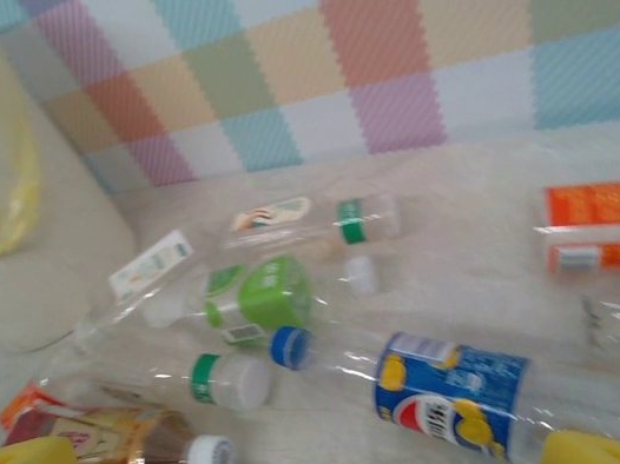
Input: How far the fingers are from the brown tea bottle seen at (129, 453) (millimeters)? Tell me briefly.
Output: About 245 mm.
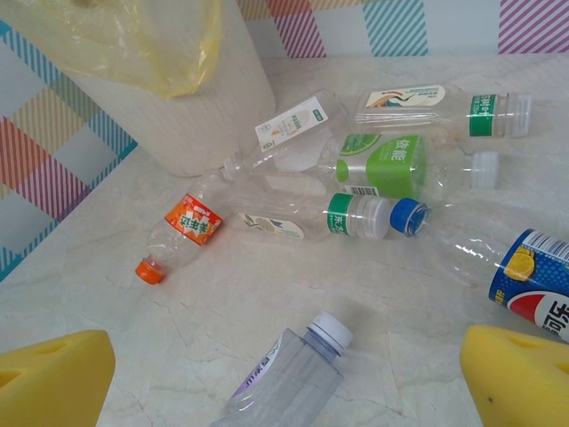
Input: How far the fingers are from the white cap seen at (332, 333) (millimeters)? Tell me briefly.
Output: About 178 mm.
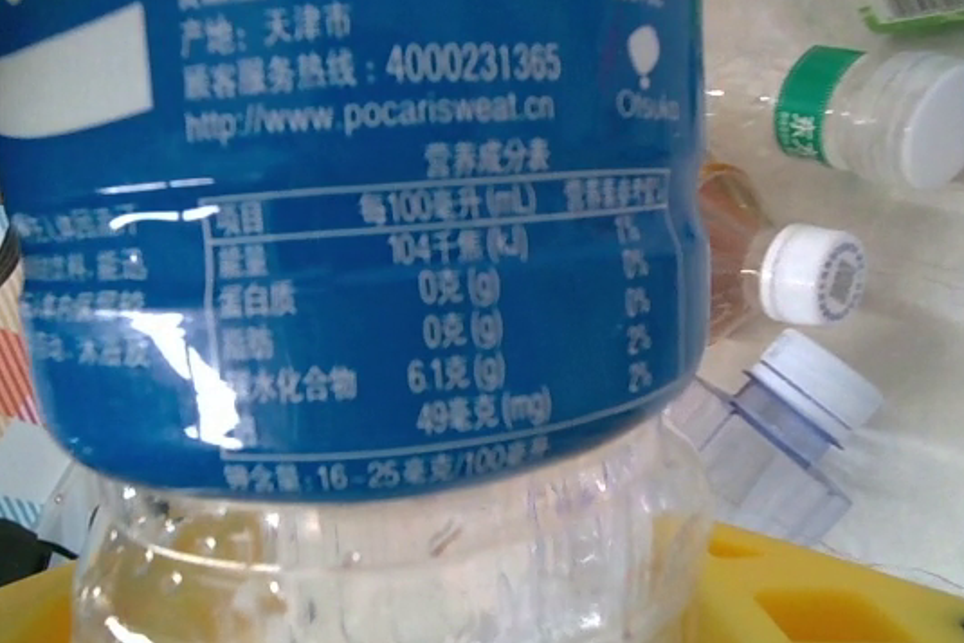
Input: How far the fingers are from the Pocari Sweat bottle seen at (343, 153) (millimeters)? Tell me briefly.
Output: About 60 mm.
